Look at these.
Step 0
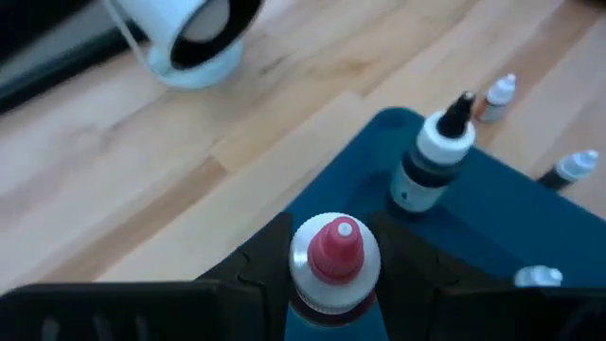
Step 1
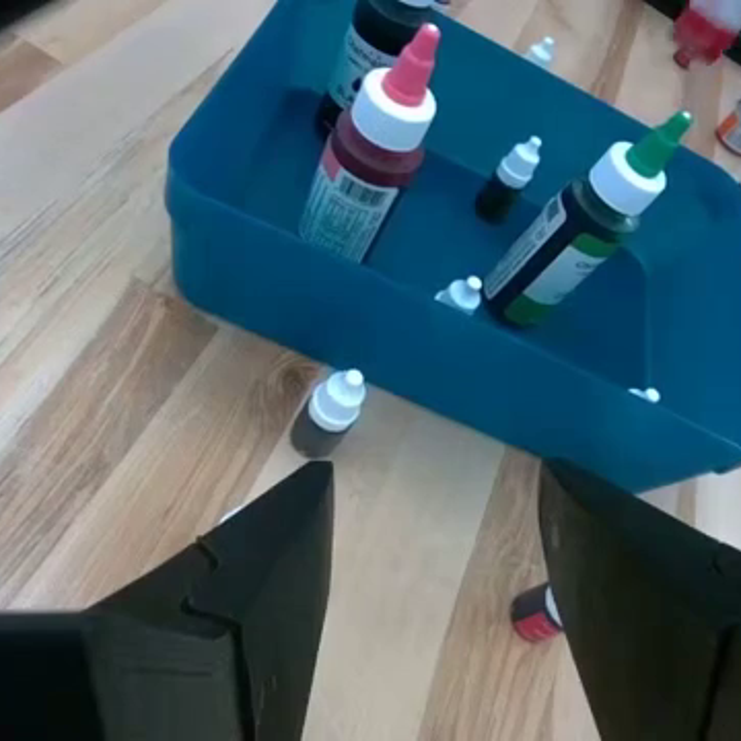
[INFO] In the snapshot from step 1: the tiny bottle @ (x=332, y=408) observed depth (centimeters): 23.6
